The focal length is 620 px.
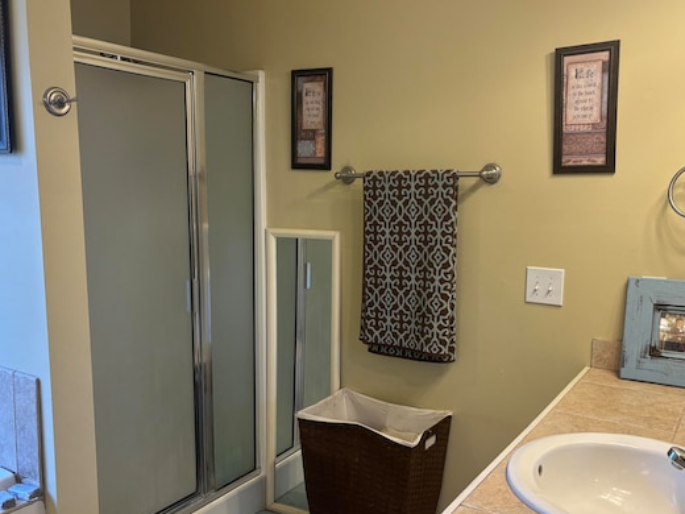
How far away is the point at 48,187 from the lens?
1533mm

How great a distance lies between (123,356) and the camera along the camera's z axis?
211 cm

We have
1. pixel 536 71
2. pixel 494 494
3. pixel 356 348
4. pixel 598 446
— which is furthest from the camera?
pixel 356 348

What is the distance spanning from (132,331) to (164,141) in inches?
26.1

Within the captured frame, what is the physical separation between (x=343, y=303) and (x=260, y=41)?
110cm

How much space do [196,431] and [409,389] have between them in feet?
2.72

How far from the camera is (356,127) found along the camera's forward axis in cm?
232

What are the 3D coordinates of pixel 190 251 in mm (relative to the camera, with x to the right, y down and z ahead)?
(-558, -21, 2306)

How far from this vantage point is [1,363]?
1673mm

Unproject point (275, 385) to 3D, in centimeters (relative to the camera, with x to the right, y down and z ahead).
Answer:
(-28, 54, 260)

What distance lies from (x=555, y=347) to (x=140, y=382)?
141cm

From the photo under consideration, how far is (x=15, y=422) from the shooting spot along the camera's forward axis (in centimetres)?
164

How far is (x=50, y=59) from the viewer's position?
5.00ft

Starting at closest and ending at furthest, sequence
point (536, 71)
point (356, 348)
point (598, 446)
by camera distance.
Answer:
point (598, 446), point (536, 71), point (356, 348)

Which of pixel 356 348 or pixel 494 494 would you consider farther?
pixel 356 348

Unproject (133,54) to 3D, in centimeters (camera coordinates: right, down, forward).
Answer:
(-67, -65, 204)

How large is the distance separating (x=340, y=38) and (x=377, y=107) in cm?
30

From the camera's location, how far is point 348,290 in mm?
2415

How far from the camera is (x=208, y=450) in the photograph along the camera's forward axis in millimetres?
2428

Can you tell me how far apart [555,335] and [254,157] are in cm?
135

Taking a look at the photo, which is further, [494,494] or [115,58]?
[115,58]

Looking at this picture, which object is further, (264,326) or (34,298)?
(264,326)

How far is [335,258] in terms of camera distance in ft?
7.91
